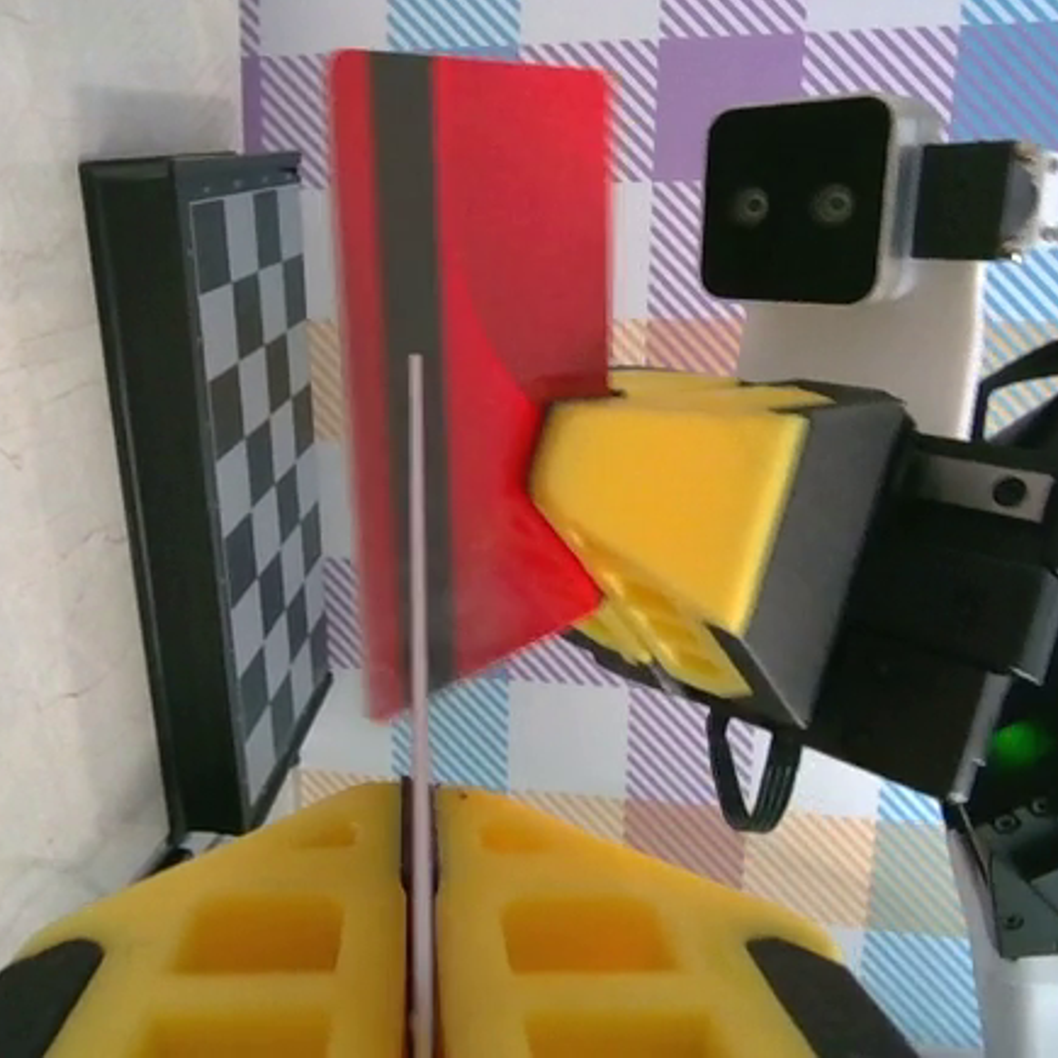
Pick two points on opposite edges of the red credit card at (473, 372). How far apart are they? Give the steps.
Actual size ≈ 8.2 cm
Endpoints: (468, 60), (478, 670)
Size in pixels = √((478 − 468)² + (670 − 60)²) = 610 px
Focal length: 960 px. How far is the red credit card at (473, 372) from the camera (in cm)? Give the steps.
Depth = focal length × actual size / size in pixels = 960 × 8.2 / 610 = 12.9 cm
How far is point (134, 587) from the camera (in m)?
0.466
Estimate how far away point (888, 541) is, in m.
0.179
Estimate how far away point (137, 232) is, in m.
0.409
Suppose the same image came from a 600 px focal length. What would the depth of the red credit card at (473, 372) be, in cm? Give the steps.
Depth = focal length × actual size / size in pixels = 600 × 8.2 / 610 = 8.1 cm
